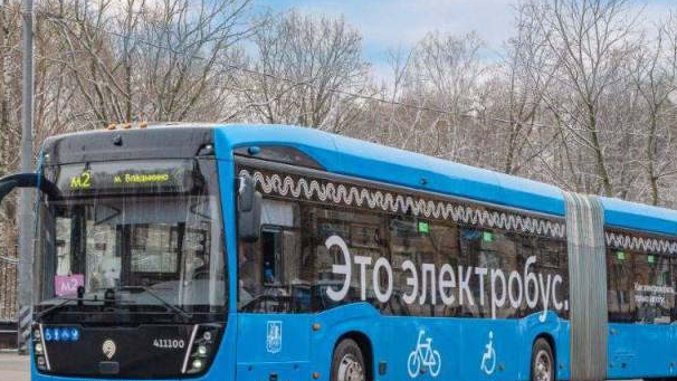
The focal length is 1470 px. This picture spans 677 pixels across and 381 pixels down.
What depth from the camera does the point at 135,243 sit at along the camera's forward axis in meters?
14.1

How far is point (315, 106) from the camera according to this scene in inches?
2255

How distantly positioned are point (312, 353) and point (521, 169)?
4428 cm

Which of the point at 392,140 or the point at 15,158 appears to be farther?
the point at 392,140

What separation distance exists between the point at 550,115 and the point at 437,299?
144ft

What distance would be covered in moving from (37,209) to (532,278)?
8155 mm

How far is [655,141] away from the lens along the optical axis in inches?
2255

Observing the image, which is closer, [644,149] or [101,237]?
[101,237]

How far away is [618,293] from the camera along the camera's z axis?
76.1 ft

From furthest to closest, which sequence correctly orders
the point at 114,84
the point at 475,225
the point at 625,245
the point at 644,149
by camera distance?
the point at 644,149
the point at 114,84
the point at 625,245
the point at 475,225

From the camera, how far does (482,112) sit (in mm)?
64673

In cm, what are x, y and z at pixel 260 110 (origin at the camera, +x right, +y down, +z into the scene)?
(-295, -306, 5594)

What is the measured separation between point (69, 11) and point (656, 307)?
24.5m

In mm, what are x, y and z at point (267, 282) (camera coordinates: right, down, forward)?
(-703, 908, 14614)

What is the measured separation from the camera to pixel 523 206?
68.0 feet

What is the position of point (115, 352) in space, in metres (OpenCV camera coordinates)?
(-2.12, 1.54, 14.10)

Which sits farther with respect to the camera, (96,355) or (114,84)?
(114,84)

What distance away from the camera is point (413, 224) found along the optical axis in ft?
57.9

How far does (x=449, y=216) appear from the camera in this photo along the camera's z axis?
18570mm

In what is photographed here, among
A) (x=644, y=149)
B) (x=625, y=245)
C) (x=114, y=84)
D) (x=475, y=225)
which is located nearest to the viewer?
(x=475, y=225)

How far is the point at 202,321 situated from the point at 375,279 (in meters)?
3.22

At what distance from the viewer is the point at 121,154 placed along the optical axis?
570 inches

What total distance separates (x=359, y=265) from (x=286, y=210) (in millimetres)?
1565
